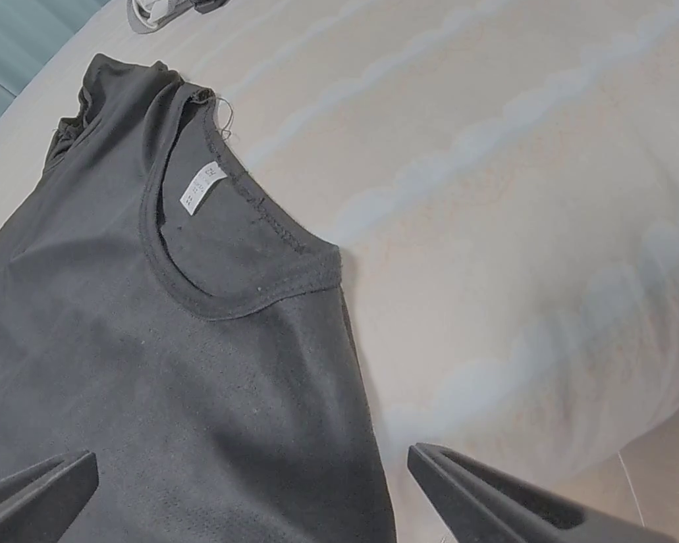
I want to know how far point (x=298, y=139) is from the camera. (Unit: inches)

About 7 in.

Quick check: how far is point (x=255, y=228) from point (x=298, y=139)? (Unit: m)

Best guess: 0.06 m.

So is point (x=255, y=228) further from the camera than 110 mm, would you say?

yes

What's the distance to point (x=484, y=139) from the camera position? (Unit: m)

I'd say 0.14 m.

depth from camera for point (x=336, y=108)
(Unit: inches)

Point (x=336, y=108) sits about 7 in away.

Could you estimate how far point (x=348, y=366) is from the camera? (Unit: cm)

Roughly 12 cm.

